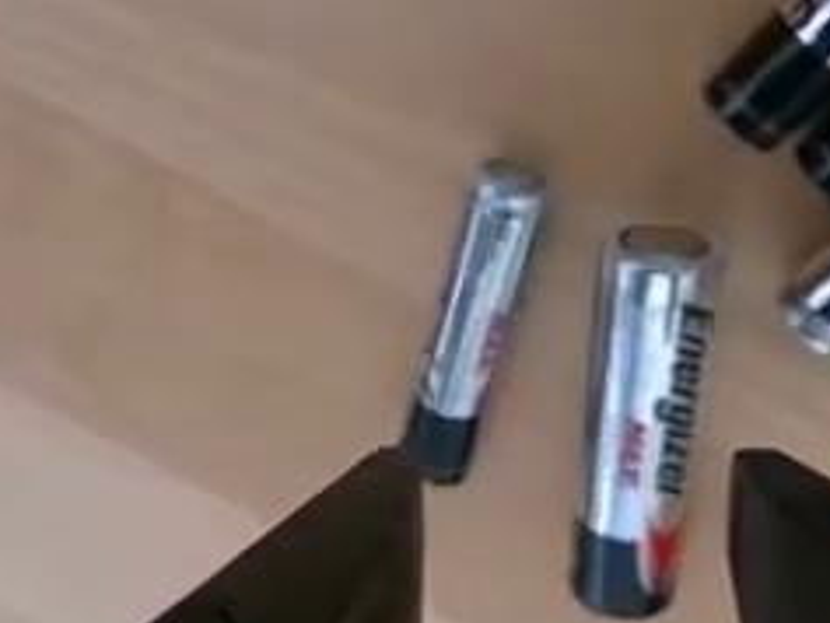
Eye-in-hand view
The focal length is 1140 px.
Q: will need to grip the thick silver battery near <649, 414>, how wide is it
A: Best guess: 0.5 in.
